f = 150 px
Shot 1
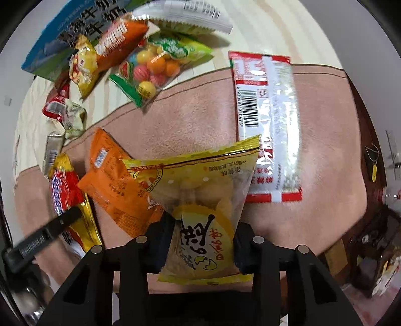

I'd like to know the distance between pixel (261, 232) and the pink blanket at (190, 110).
My estimate is 5.5 inches.
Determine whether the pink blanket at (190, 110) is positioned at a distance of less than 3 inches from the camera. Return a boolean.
false
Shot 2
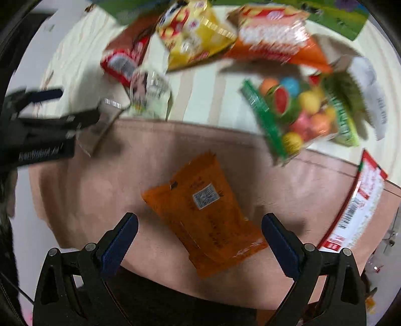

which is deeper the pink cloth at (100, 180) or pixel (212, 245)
The pink cloth at (100, 180) is the farther one.
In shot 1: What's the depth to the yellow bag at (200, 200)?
The camera is 3.3 inches from the yellow bag at (200, 200).
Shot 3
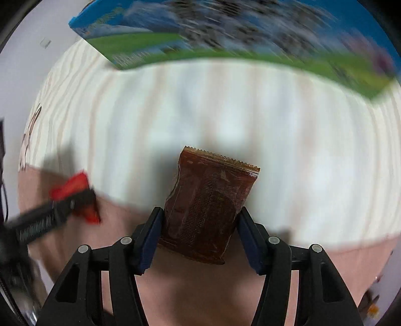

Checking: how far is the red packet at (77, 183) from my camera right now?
I'd say 5.1 inches.
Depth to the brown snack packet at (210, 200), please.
Maybe 3.7 inches.
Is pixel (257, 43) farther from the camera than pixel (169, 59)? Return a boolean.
false
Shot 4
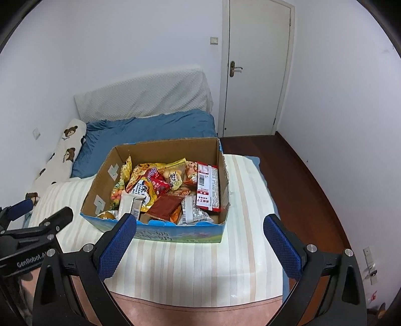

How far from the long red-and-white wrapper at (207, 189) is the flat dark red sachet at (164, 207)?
4.3 inches or so.
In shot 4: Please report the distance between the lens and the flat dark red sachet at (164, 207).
13.4 inches from the camera.
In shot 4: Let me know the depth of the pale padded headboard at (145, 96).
55.4 inches, roughly.
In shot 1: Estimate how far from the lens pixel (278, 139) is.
Somewhere near 5.1 inches.
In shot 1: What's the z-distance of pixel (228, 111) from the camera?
Pixel (228, 111) sits about 5.5 inches away.
